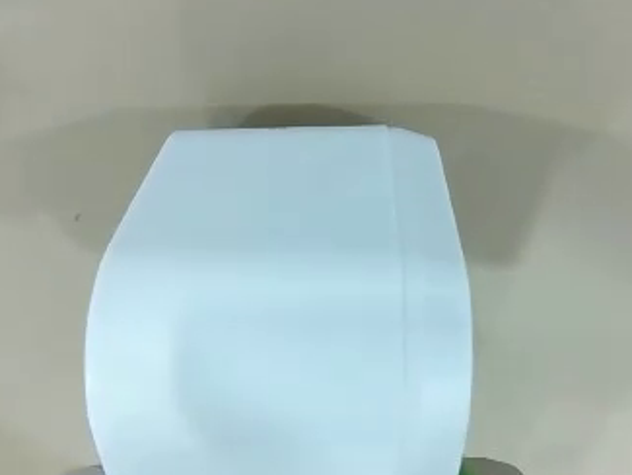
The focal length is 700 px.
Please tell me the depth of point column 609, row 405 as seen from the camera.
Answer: 179 mm
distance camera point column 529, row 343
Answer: 167 mm
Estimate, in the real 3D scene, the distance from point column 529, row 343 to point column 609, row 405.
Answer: 37 mm
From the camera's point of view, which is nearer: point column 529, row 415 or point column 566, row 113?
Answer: Point column 566, row 113
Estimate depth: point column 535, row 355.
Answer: 169 mm
